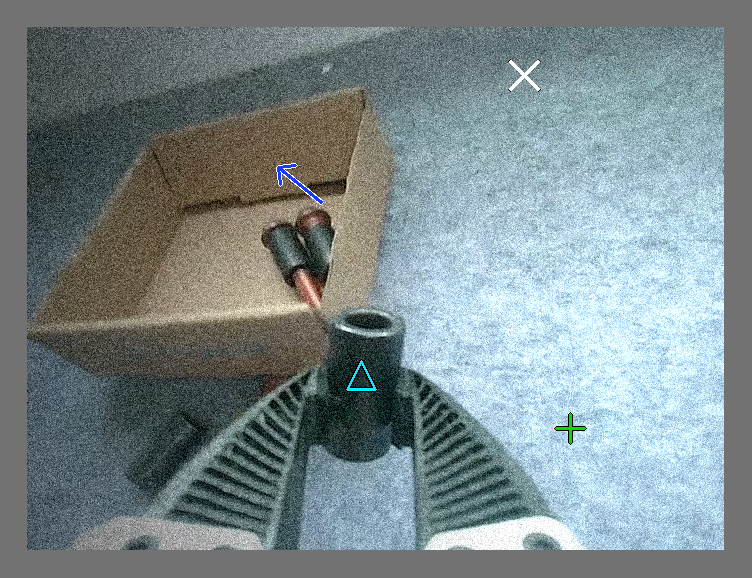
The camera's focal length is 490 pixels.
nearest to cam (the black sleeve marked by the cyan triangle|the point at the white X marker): black sleeve marked by the cyan triangle
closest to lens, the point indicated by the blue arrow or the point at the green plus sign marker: point at the green plus sign marker
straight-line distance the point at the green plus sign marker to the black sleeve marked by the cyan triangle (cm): 11.2
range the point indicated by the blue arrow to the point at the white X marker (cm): 16.7
